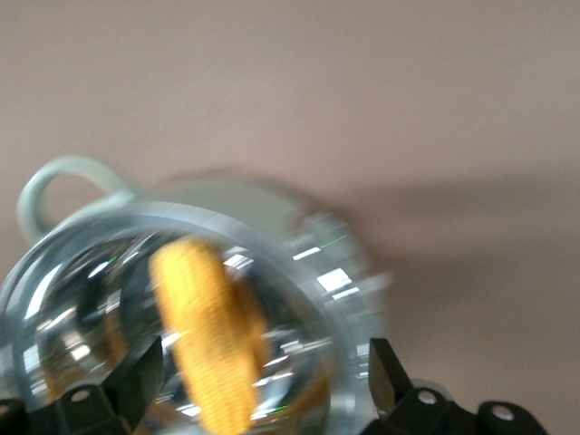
(1) Point to the corn. (Use "unknown" if it's out of view.)
Solution: x=204, y=349
